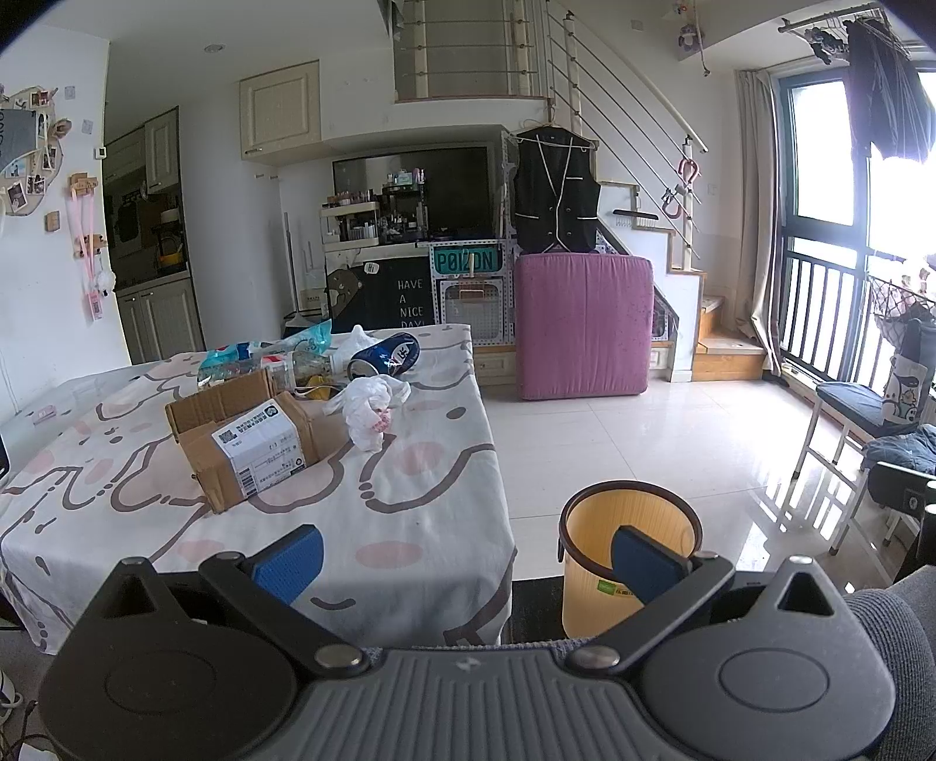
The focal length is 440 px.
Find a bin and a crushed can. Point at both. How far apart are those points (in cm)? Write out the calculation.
Bin: at (596, 603), depth ≈ 61.3 cm
Crushed can: at (395, 355), depth ≈ 52.7 cm
Gap in the image plane ≈ 46.3 cm
Depth gap = 61.3 - 52.7 = 8.6 cm
Straight-line distance = √(gap in the image plane² + depth gap²) = √(46.3² + 8.6²) = 47.1 cm
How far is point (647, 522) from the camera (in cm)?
73.1
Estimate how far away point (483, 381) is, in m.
2.444
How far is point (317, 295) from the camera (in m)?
2.590
